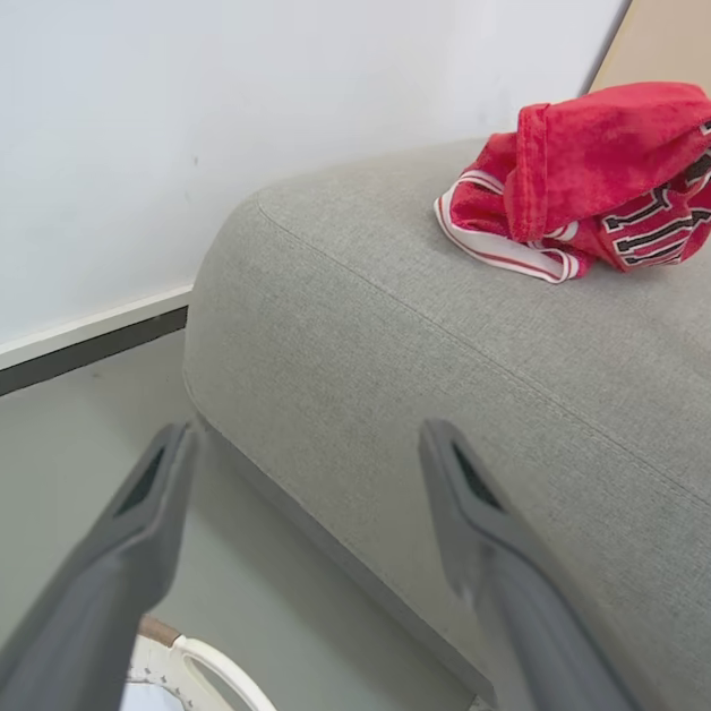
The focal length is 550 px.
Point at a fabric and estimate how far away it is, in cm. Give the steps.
Position in the image: (589, 189)
Edges: (578, 98), (606, 262)
Size in pixels = √((606 - 578)² + (262 - 98)²) = 166 px
Real size ≈ 11.7 cm
Depth = focal length × real size / size in pixels = 550 × 11.7 / 166 = 38.8 cm
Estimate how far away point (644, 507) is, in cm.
32.4
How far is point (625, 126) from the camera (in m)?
0.35
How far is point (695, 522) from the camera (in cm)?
31.4
